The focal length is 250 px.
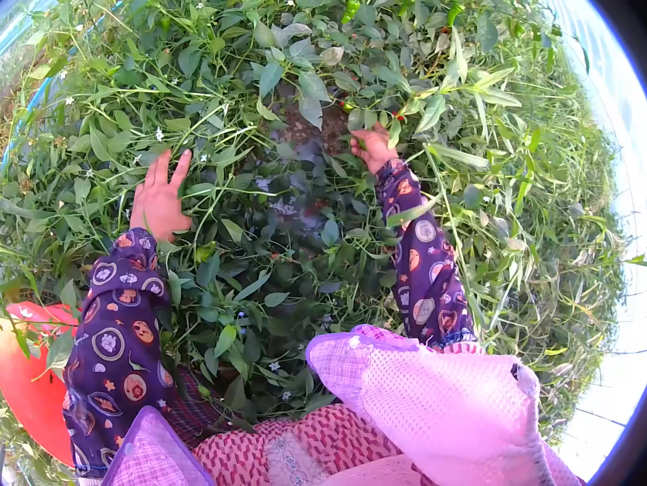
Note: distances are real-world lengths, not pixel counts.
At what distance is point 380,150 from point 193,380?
0.476m

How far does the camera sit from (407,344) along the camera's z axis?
0.399 ft

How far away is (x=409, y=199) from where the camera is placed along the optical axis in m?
0.378

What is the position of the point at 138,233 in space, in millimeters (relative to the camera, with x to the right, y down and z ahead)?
(-224, -11, 242)

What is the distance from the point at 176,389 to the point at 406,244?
362mm

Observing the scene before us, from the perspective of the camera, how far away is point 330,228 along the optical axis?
388 mm

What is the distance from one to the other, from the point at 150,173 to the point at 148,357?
28.1cm

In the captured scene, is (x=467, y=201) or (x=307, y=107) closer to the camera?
(x=307, y=107)

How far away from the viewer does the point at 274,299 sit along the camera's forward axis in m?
0.340

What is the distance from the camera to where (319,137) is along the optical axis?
66.5 cm

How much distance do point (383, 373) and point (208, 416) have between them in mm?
277

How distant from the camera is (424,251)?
13.10 inches

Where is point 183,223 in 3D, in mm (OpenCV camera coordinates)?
(-207, -29, 326)

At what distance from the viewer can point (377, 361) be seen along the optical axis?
0.149 meters

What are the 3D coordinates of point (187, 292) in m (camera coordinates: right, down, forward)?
(-0.182, 0.067, 0.295)

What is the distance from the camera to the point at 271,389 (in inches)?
16.17

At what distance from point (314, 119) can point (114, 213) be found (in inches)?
14.21

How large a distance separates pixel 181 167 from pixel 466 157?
17.58 inches

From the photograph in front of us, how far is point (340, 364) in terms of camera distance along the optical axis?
174mm
